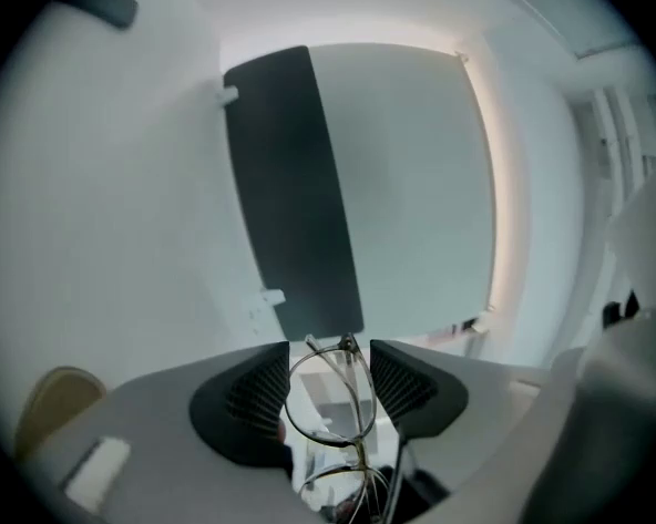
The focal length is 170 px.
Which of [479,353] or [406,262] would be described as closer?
[406,262]

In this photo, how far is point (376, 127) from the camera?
0.470 meters

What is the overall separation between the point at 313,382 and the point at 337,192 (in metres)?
0.841

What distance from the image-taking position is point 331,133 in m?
0.478

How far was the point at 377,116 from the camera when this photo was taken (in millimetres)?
457

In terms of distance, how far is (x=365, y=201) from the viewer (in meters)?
0.546

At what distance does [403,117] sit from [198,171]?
648mm

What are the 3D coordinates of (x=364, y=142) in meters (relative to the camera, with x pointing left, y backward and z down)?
(-0.118, -0.486, -0.404)

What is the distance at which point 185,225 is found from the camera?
0.216 m

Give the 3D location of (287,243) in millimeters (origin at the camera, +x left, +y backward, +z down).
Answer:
(97, -393, -45)

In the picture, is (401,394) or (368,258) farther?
(368,258)

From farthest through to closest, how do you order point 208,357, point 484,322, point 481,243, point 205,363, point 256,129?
1. point 484,322
2. point 481,243
3. point 256,129
4. point 208,357
5. point 205,363

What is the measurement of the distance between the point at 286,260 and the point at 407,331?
2.136ft

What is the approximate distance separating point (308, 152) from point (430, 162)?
1.518ft

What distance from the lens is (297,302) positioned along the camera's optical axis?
17.04 inches

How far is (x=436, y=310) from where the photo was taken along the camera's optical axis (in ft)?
2.209

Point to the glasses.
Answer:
(327, 399)

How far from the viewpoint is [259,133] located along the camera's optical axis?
324 mm
